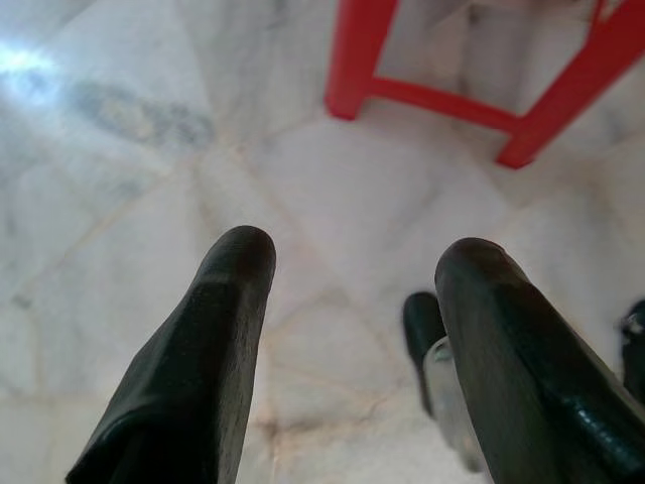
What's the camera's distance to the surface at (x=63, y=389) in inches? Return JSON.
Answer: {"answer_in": 26}
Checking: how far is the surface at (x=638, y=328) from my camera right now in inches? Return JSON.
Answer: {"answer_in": 24}
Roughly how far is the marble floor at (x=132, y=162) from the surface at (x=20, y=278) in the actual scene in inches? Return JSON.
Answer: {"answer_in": 10}
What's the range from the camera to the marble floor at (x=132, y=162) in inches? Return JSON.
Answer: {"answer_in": 27}
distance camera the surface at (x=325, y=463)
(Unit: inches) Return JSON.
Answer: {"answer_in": 25}
